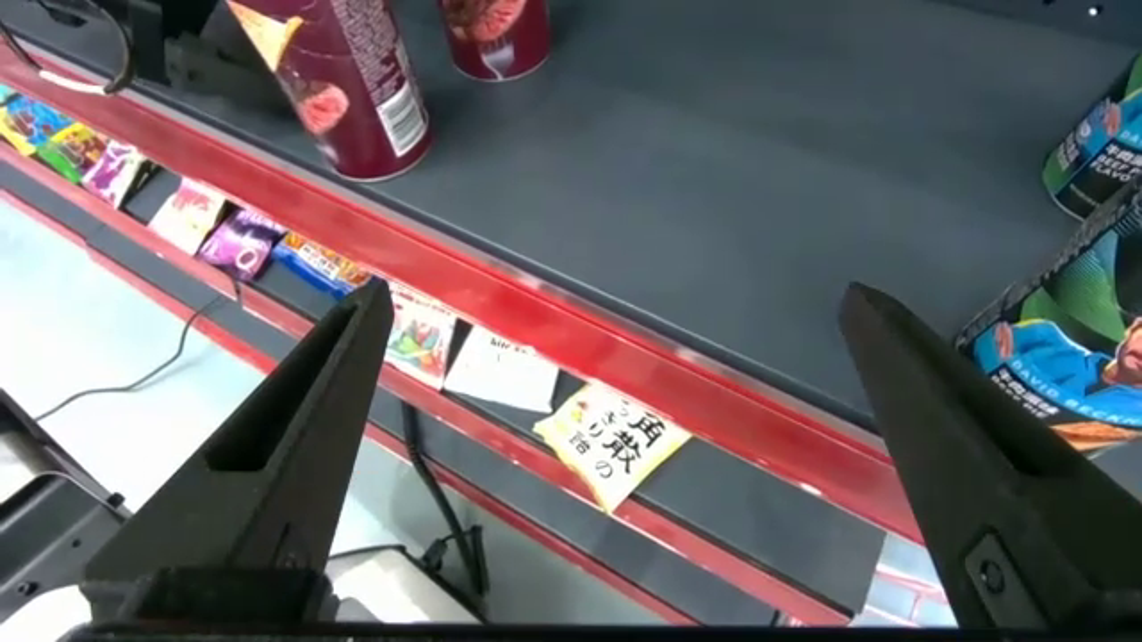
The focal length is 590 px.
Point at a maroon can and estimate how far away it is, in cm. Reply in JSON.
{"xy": [327, 41], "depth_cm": 24.1}
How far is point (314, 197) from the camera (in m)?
0.333
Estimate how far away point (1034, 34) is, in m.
0.349
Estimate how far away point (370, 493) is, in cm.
113.2
